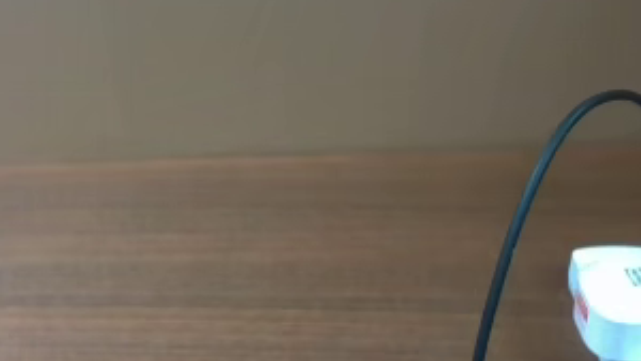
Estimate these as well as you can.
real distance pixel [338, 28] to pixel [193, 291] - 265 millimeters
pixel [242, 22] depth - 591 millimeters
farther of pixel [193, 291] and pixel [573, 165] - Pixel [573, 165]
estimated depth of pixel [146, 186] - 593 millimeters
depth of pixel [280, 28] - 592 millimeters
pixel [338, 28] camera range - 590 millimeters
estimated depth of pixel [554, 13] - 580 millimeters
